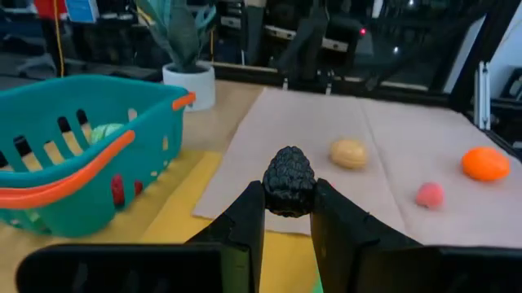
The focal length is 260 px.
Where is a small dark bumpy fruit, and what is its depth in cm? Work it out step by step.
Position in the image: (289, 181)
Opposite edges: (263, 178), (315, 184)
Span in pixels = sqrt((315 - 263)^2 + (184 - 178)^2) = 52 px
Real span ≈ 2.0 cm
Depth = focal length * real span / span in pixels = 260 * 2.0 / 52 = 10.0 cm
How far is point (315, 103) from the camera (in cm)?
58.5
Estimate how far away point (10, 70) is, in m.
3.005
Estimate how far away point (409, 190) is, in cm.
33.9
